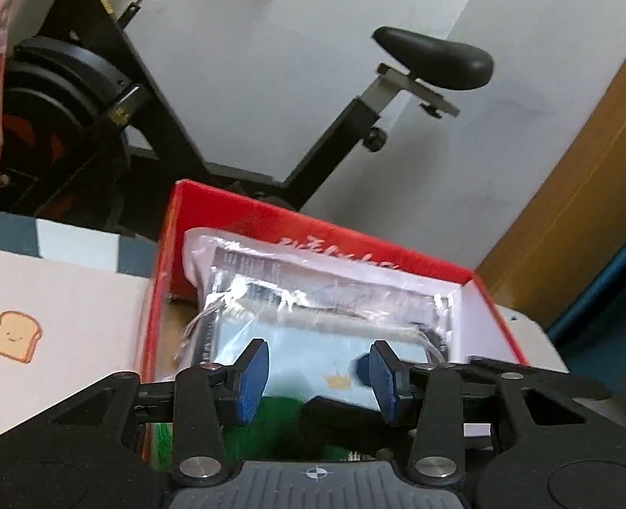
(1) At what distance from the camera does point 501,84 appear, in inches? Format: JSON
Solution: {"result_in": 29.3}
(2) Which is at less depth: point 108,47 or point 256,292? Format: JSON
Solution: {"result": "point 256,292"}
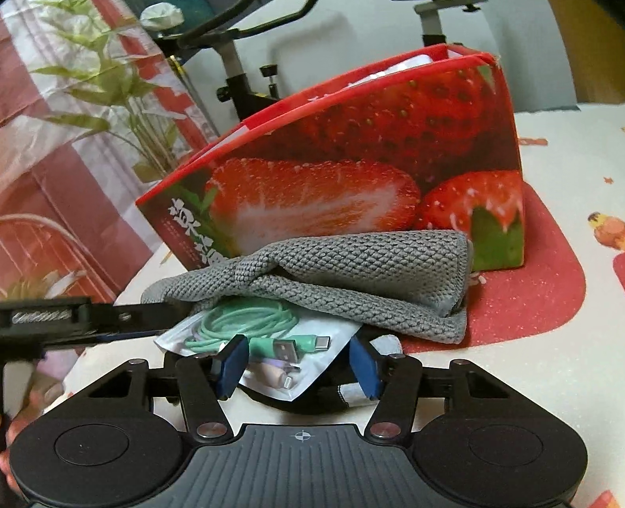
(3) At what distance from the camera does point 325,168 appear, in inches? Format: JSON
Solution: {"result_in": 6.3}
(4) Which is at less depth: point 207,52 or point 445,387? Format: JSON
Solution: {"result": "point 445,387"}
